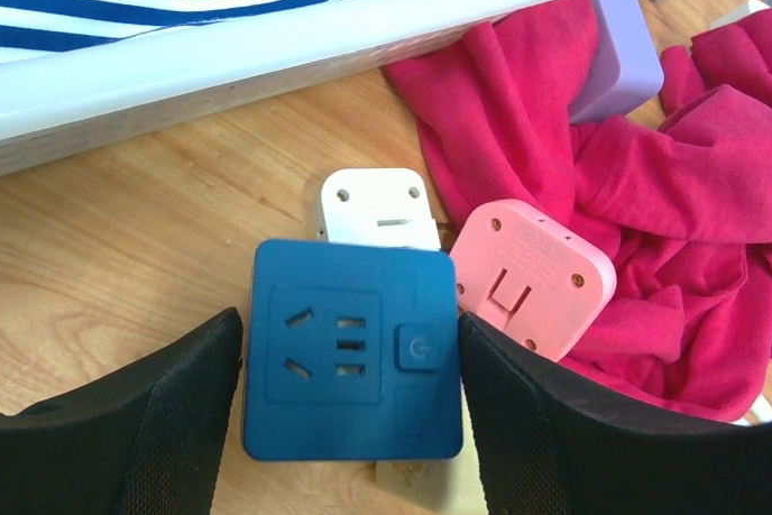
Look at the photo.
In this photo, which way should my eyes move to go from the pink adapter at pixel (x=535, y=274) to the white adapter at pixel (x=373, y=209), left or right?
left
To make the white adapter at pixel (x=373, y=209)'s bounding box enclose the pink adapter at pixel (x=535, y=274) as well, do you extend it on the right or left side?
right
